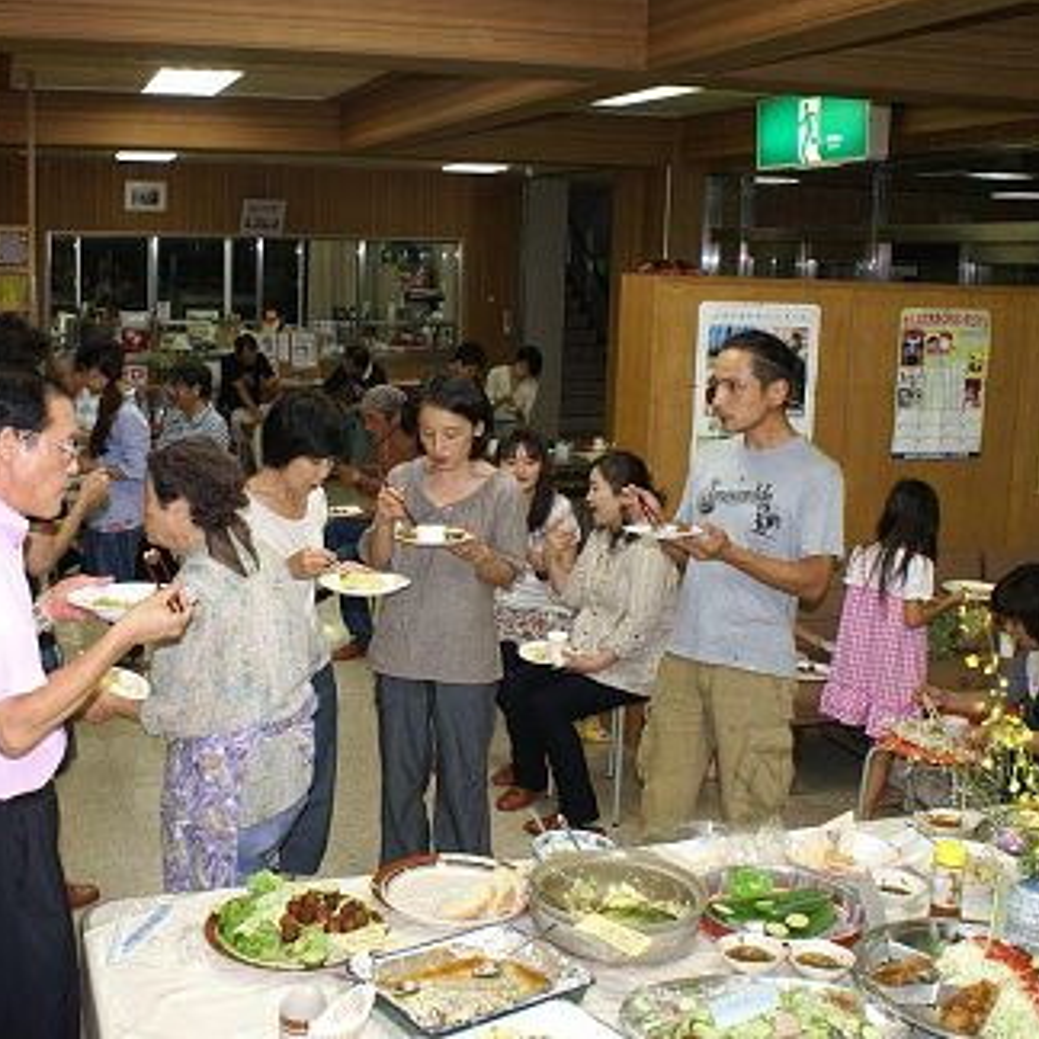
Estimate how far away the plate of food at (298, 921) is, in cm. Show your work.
Endpoints: (208, 914), (389, 941)
Physical size ≈ 30.8 cm
Apparent size = √((389 − 208)² + (941 − 914)²) = 183 px
Focal length ≈ 1400 px
Distance = focal length × physical size ÷ apparent size = 1400 × 30.8 ÷ 183 = 235.6 cm
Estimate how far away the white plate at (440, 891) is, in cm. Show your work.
Endpoints: (372, 891), (527, 891)
Physical size ≈ 28.1 cm
Apparent size = 527 − 372 = 155 px
Distance = focal length × physical size ÷ apparent size = 1400 × 28.1 ÷ 155 = 253.8 cm
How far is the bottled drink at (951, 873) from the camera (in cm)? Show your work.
Endpoints: (952, 837), (945, 917)
Physical size ≈ 14.5 cm
Apparent size = √((952 − 945)² + (917 − 837)²) = 80 px
Distance = focal length × physical size ÷ apparent size = 1400 × 14.5 ÷ 80 = 253.8 cm
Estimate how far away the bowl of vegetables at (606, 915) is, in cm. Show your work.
Endpoints: (528, 907), (704, 907)
Physical size ≈ 30.2 cm
Apparent size = 704 − 528 = 176 px
Distance = focal length × physical size ÷ apparent size = 1400 × 30.2 ÷ 176 = 240.2 cm
